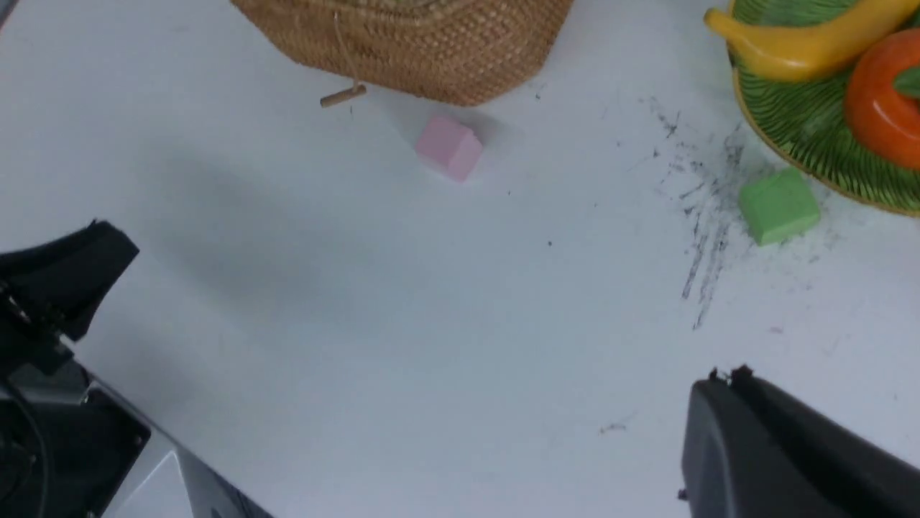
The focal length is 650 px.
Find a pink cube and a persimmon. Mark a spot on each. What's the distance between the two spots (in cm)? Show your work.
Pink cube: pixel (448, 148), depth ≈ 49.1 cm
Persimmon: pixel (882, 88), depth ≈ 37.7 cm
Offset across the image ≈ 25.5 cm
Depth offset = 49.1 - 37.7 = 11.4 cm
Straight-line distance = sqrt(offset across the image^2 + depth offset^2) = sqrt(25.5^2 + 11.4^2) = 27.9 cm
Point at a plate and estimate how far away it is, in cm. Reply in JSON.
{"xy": [793, 110], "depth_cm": 43.8}
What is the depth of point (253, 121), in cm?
61.1
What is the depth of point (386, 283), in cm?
51.8
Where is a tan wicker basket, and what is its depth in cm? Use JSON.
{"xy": [451, 51], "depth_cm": 46.1}
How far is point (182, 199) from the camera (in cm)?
61.5
